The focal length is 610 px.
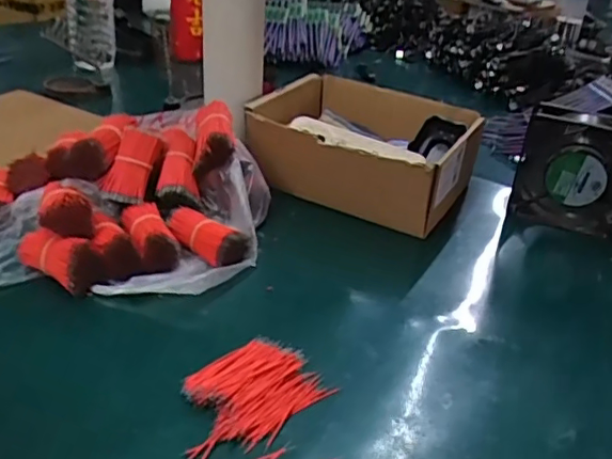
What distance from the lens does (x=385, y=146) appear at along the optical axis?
2.151 feet

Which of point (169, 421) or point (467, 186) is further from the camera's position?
point (467, 186)

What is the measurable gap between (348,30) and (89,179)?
0.813m

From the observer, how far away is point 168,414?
15.95 inches

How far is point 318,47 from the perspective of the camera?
1.080 meters

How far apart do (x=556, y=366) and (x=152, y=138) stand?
392 mm

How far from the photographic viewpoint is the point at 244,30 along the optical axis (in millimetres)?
639

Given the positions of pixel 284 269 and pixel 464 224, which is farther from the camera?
pixel 464 224

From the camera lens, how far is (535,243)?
0.628 m

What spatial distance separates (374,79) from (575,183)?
597 mm

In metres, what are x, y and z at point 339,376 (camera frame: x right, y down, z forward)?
(0.024, 0.105, 0.435)

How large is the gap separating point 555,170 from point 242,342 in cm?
36.2

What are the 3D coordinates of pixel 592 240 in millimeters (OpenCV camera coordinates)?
(300, 12, 623)

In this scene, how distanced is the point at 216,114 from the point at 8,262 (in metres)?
0.221

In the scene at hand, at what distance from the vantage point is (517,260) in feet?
2.019

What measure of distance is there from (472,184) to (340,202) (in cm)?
17.5

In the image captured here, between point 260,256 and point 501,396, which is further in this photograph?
point 260,256

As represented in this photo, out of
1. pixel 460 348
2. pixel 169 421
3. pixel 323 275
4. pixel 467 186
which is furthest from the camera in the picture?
pixel 467 186

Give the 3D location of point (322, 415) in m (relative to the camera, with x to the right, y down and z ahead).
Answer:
(0.011, 0.124, 0.406)

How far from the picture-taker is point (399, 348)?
1.540ft

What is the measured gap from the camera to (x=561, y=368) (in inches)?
17.66

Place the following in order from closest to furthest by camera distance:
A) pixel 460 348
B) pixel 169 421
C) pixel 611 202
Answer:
1. pixel 169 421
2. pixel 460 348
3. pixel 611 202

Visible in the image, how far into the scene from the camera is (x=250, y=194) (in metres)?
0.599
